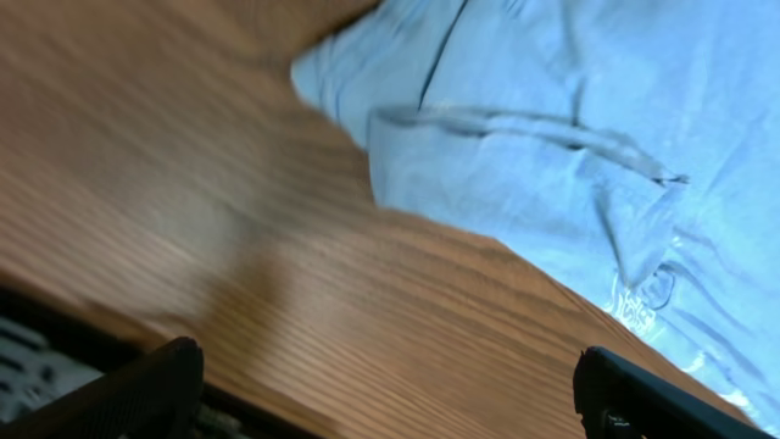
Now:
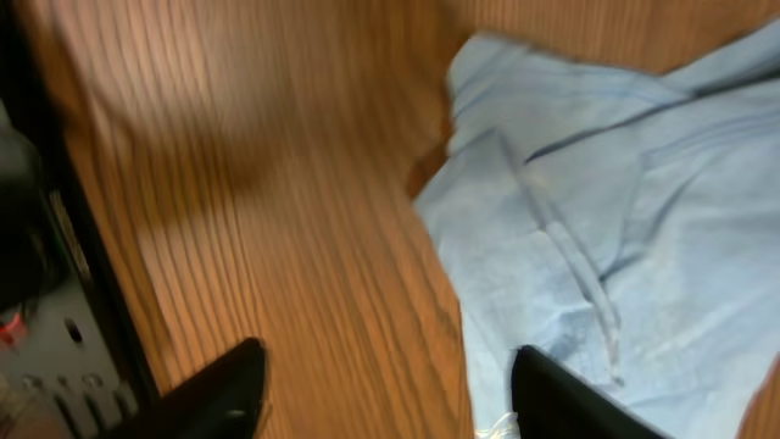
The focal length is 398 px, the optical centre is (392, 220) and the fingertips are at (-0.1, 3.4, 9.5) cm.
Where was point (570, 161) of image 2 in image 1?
[453, 70]
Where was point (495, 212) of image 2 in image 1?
[437, 156]
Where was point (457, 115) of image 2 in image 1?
[338, 121]
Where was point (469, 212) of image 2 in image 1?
[419, 174]
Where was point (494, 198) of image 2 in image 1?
[423, 149]
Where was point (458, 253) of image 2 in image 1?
[445, 207]
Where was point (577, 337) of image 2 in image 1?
[599, 182]
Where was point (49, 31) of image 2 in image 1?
[84, 305]
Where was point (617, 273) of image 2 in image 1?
[581, 108]
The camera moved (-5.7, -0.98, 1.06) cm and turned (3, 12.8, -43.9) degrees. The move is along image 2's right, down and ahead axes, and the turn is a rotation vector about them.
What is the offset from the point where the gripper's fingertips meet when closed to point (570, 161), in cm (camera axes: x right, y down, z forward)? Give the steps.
Same point in image 1: (453, 70)
Lens distortion: small
Corrected for the turn = (453, 70) rotated by (-3, -12.8, 43.9) degrees = (447, 144)
Shift in x = 447 - 570 = -123 px
Pixels from centre = 447 - 392 = 55 px
Depth = (focal length × move right - pixels from centre × move ahead) / shift = (398 × (-5.7) - 55 × 1.06) / (-123) = (-2268.6 - 58.3) / (-123) = -2326.9 / (-123) = 18.9 cm
Right of the camera = (x - centre x) × depth / focal length = (570 - 392) × 18.9 / 398 = 8.5 cm
Down from the camera = (y - centre y) × depth / focal length = (161 - 220) × 18.9 / 398 = -2.8 cm
Offset = (right, down, depth) - fingertips = (8.5, -2.8, 18.9) - (-0.1, 3.4, 9.5) = (8.6, -6.2, 9.4) cm
If I closed now, would that point be between the fingertips? no
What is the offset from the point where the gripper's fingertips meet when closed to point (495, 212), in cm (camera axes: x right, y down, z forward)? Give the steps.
Same point in image 1: (437, 156)
Lens distortion: small
Corrected for the turn = (437, 156) rotated by (-3, -12.8, 43.9) degrees = (380, 192)
Shift in x = 380 - 495 = -115 px
Pixels from centre = 380 - 392 = -12 px
Depth = (focal length × move right - pixels from centre × move ahead) / shift = (398 × (-5.7) - (-12) × 1.06) / (-115) = (-2268.6 - (-12.72)) / (-115) = -2255.88 / (-115) = 19.6 cm
Right of the camera = (x - centre x) × depth / focal length = (495 - 392) × 19.6 / 398 = 5.1 cm
Down from the camera = (y - centre y) × depth / focal length = (212 - 220) × 19.6 / 398 = -0.4 cm
Offset = (right, down, depth) - fingertips = (5.1, -0.4, 19.6) - (-0.1, 3.4, 9.5) = (5.2, -3.8, 10.1) cm
If I closed now, would that point be between the fingertips? no
